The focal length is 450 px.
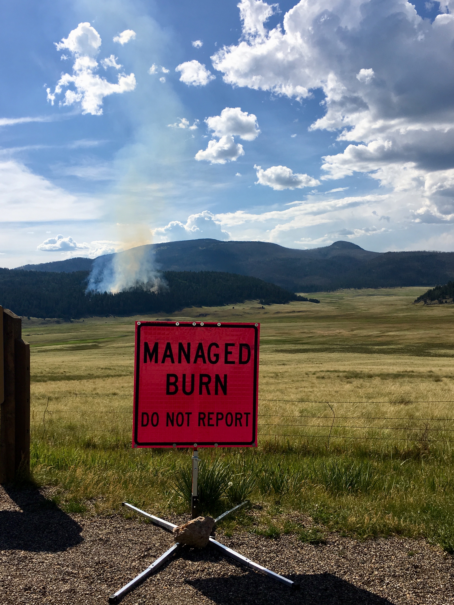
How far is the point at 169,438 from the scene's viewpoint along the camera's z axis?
5.13 metres

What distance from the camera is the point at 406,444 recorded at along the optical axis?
883 cm

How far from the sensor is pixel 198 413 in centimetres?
520

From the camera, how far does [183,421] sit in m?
5.18

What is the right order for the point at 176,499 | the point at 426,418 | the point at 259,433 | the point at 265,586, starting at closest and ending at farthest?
the point at 265,586
the point at 176,499
the point at 259,433
the point at 426,418

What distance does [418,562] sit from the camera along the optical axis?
4230 millimetres

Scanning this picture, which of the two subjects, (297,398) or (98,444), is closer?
(98,444)

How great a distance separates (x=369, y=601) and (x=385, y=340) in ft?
266

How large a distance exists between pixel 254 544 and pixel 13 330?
14.1 ft

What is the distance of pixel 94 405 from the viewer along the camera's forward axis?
20.0m

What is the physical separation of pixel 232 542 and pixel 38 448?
4366 millimetres

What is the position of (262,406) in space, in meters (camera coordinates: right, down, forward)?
(1.44, 4.21, 18.03)

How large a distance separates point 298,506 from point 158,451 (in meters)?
4.08

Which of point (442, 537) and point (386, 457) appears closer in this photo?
point (442, 537)

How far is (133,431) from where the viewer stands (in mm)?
5008

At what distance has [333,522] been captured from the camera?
16.3 ft

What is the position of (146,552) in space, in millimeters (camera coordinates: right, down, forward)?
(-786, 2431, 4328)

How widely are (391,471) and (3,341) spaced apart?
20.1ft

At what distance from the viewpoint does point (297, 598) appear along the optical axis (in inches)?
145

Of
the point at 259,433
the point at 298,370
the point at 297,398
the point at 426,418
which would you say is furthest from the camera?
the point at 298,370

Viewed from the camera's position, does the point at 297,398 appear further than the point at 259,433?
Yes

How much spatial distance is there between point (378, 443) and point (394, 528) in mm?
4662

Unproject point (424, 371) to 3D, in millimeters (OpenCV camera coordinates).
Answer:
(16879, 5894, 38031)
